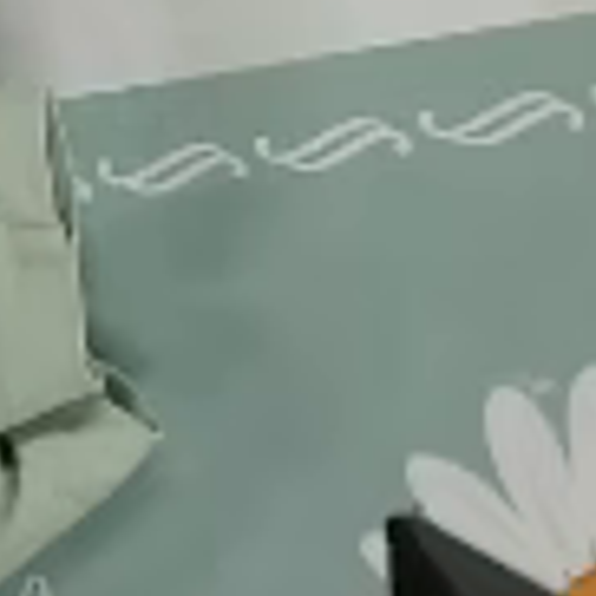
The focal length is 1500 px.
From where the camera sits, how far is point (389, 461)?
331 millimetres

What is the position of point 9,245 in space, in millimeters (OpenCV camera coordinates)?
(-65, -12, 336)

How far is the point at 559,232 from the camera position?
1.052 ft

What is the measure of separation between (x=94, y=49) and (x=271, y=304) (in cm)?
6.9

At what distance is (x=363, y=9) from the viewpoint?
0.32 meters

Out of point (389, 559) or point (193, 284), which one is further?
point (193, 284)

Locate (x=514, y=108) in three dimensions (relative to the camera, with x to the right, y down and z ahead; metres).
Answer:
(0.045, -0.040, 0.319)

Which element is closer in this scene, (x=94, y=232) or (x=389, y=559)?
(x=389, y=559)

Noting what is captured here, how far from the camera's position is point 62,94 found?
1.086 feet

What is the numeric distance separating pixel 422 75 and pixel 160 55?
0.06 m

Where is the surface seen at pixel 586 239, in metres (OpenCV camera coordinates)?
(0.059, -0.012, 0.320)

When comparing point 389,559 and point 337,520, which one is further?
point 337,520

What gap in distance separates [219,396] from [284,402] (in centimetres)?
1.5

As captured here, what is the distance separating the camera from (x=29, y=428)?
0.34 meters

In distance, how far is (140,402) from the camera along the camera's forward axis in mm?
337

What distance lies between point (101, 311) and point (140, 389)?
20mm

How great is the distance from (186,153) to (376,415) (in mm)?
71

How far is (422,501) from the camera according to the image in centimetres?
33.1

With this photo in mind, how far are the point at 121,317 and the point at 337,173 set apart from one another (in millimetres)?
58

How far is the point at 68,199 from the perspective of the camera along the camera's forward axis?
1.095 feet

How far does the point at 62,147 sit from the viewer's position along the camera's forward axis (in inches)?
13.09
